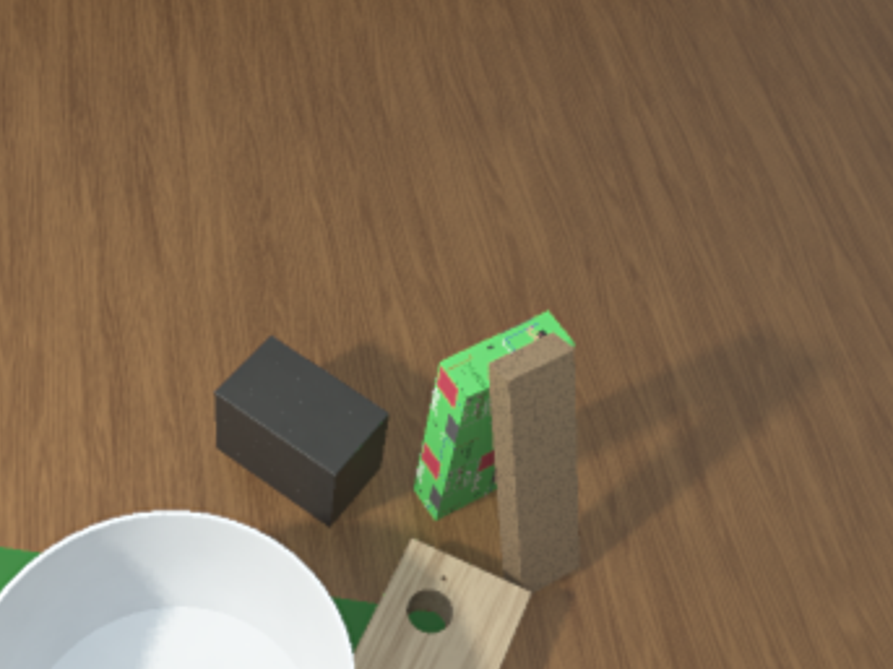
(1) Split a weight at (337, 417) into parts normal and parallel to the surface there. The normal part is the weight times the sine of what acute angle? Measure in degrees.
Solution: 90
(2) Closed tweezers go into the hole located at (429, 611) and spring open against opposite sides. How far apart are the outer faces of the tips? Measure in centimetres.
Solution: 4
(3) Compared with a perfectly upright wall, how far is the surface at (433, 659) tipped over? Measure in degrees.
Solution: 90
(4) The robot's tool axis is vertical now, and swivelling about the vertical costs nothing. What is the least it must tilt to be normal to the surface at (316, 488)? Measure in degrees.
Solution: 90
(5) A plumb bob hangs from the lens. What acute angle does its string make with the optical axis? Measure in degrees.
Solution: 36
